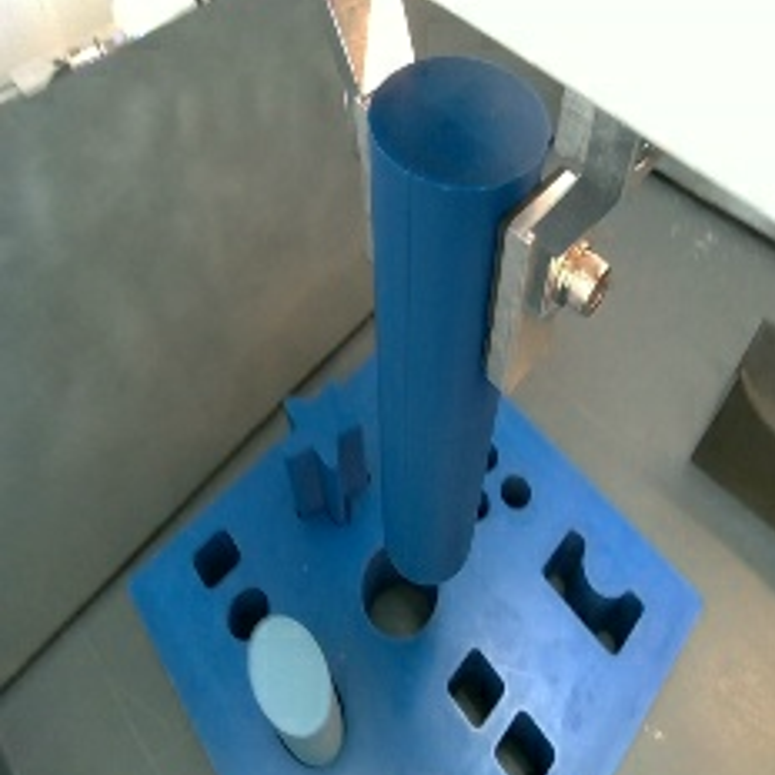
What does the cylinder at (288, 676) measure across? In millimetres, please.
30 mm
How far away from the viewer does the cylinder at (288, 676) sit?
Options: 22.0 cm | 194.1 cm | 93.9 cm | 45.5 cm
22.0 cm
